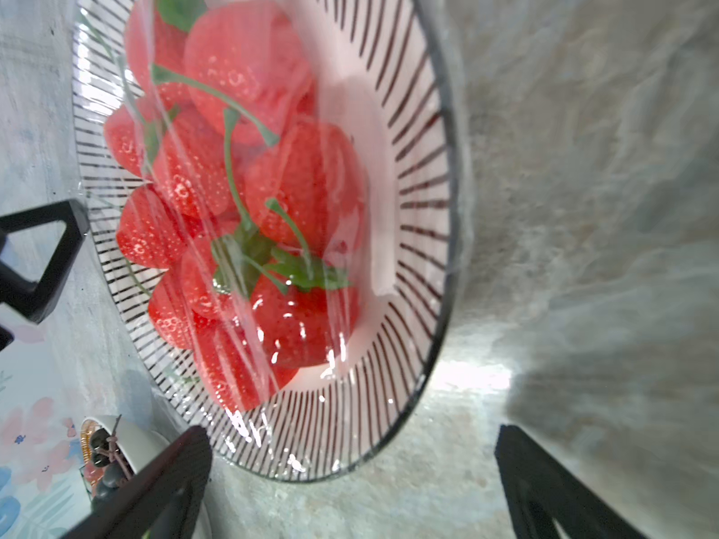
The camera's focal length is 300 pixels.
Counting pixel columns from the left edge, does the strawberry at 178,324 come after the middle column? No
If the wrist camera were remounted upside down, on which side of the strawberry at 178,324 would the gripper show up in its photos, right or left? Left
